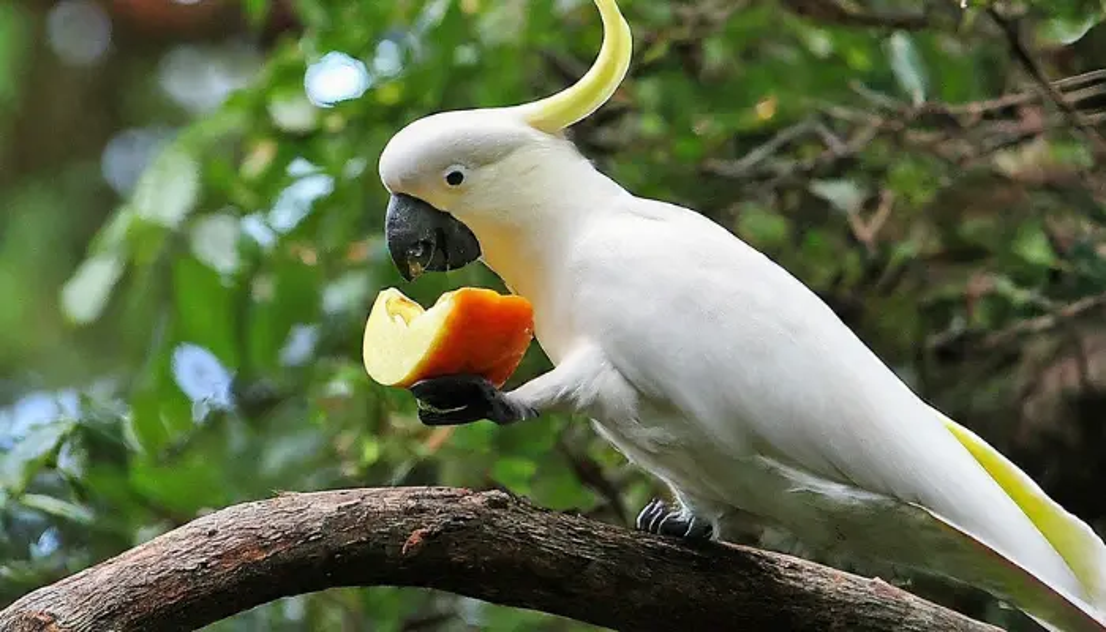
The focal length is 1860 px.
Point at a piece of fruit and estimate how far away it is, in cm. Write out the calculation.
Location: (446, 337)
Edge pixels: (364, 343), (533, 327)
Size in the image = sqrt((533 - 364)^2 + (343 - 327)^2) = 170 px
Physical size: about 7.2 cm
Depth = focal length * physical size / size in the image = 1860 * 7.2 / 170 = 78.8 cm
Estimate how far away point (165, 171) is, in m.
1.107
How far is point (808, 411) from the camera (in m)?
0.797
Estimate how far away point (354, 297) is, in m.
1.134
